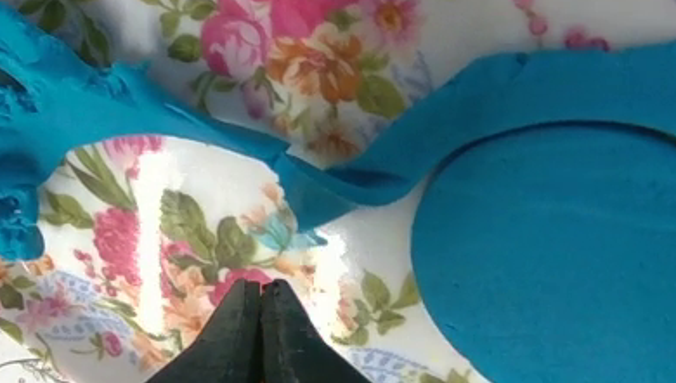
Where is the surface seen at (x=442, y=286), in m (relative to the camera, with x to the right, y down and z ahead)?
(0.020, 0.019, 0.149)

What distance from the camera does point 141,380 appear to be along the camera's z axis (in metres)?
0.216

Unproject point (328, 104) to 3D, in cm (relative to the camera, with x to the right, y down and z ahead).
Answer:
(-0.2, -1.7, 14.5)

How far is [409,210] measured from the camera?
15.0cm

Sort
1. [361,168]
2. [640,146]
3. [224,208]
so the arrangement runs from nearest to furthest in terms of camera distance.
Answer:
[640,146] → [361,168] → [224,208]

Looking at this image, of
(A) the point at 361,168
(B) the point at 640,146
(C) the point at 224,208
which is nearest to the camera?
(B) the point at 640,146

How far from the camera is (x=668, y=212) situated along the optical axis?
12.5 cm

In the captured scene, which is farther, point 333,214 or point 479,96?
point 333,214

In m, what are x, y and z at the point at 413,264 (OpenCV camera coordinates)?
(0.014, 0.014, 0.151)

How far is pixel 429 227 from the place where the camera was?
0.475 ft

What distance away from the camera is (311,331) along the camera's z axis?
0.112 m

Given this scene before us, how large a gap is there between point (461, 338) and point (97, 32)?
0.329ft

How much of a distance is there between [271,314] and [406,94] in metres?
0.047

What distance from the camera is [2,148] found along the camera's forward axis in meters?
0.170

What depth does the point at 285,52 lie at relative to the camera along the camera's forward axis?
143 millimetres

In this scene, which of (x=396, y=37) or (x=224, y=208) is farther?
(x=224, y=208)

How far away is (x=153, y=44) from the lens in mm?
154

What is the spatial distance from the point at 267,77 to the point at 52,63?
44mm

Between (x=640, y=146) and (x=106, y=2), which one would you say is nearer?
(x=640, y=146)

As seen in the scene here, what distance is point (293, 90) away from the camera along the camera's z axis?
147 millimetres

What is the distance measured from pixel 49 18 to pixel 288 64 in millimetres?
57

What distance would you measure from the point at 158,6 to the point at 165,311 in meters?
0.087

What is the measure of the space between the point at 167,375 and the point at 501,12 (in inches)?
3.02
